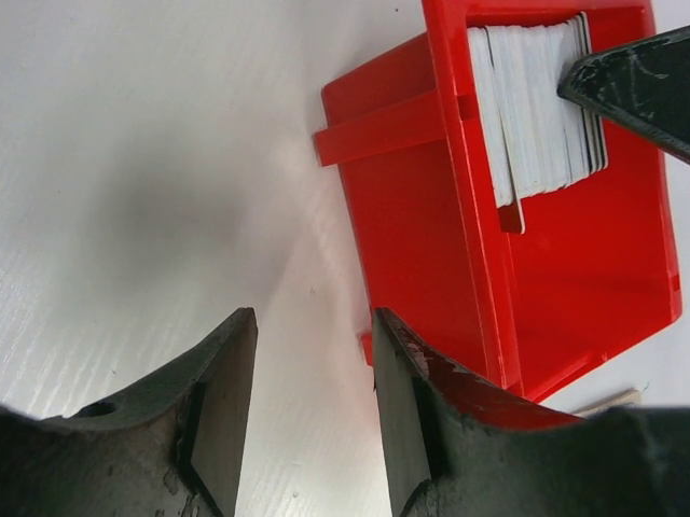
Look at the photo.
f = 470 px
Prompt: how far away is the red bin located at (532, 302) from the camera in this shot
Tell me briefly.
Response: 0.255 m, roughly.

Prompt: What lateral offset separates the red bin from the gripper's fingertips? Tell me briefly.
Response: 0.120 m right, roughly.

